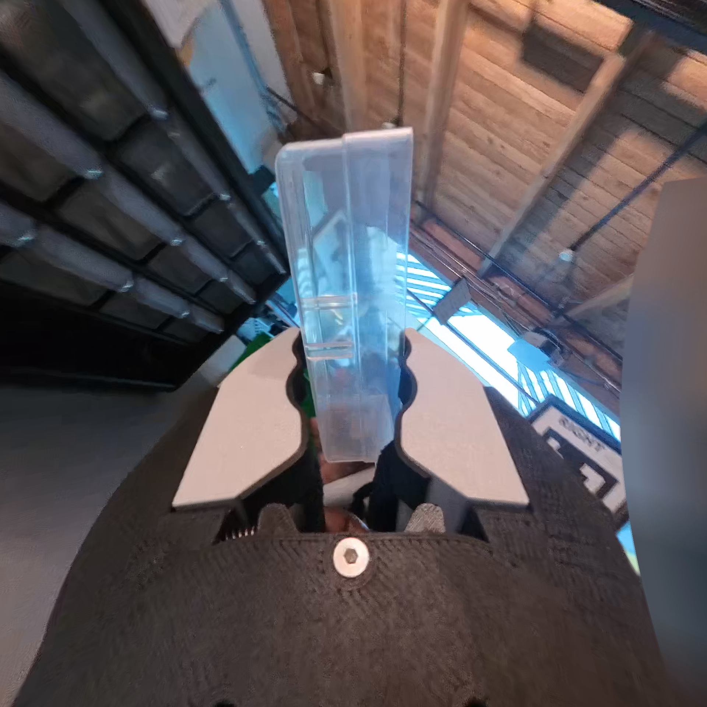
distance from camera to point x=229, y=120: 4.619 m
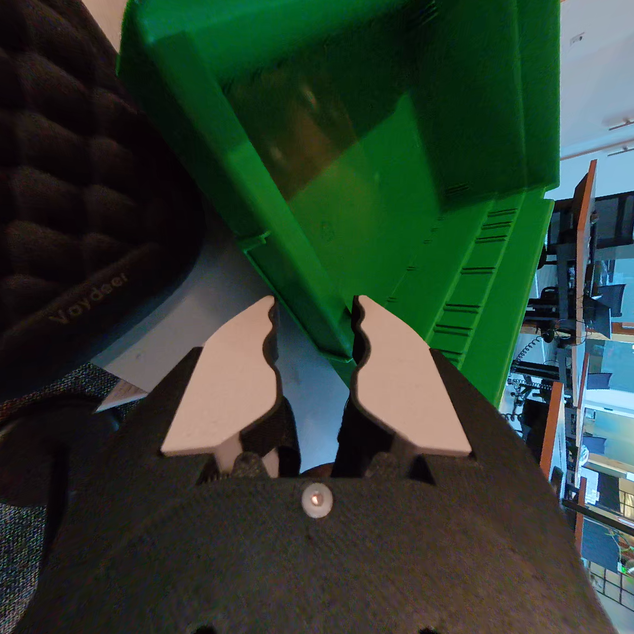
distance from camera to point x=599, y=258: 3.029 m
